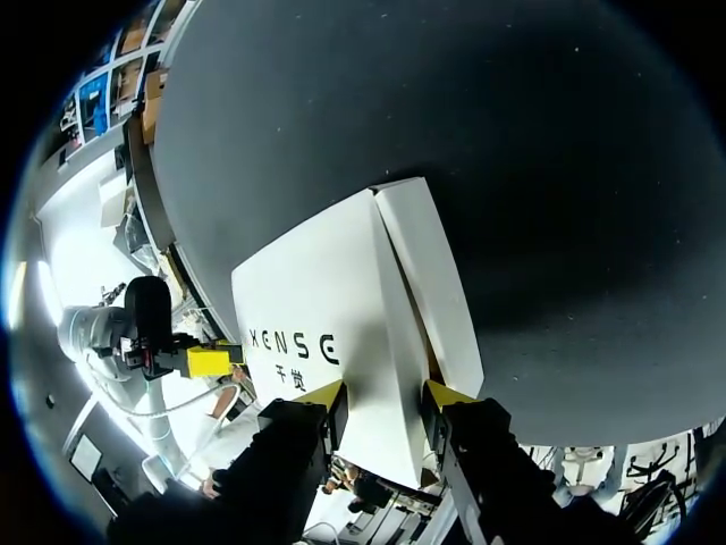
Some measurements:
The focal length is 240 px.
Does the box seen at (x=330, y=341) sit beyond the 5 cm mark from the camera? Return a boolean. True
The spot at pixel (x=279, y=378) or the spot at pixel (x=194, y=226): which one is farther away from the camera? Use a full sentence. In terms of distance to the camera, between the spot at pixel (x=279, y=378) and the spot at pixel (x=194, y=226) the larger belongs to the spot at pixel (x=194, y=226).
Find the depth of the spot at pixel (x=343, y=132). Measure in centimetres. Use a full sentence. Measured from the camera, the spot at pixel (x=343, y=132) is 11.0 cm away.
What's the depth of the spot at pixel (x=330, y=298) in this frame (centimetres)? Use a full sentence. Looking through the camera, the spot at pixel (x=330, y=298) is about 10.8 cm away.
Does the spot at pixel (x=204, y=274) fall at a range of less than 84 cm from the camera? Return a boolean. True
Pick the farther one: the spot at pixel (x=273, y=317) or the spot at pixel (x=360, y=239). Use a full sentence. Out of the spot at pixel (x=273, y=317) and the spot at pixel (x=360, y=239), the one further from the camera is the spot at pixel (x=273, y=317).
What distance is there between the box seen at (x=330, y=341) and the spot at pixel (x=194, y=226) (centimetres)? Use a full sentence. The real-world distance between the box seen at (x=330, y=341) and the spot at pixel (x=194, y=226) is approximately 43.2 cm.
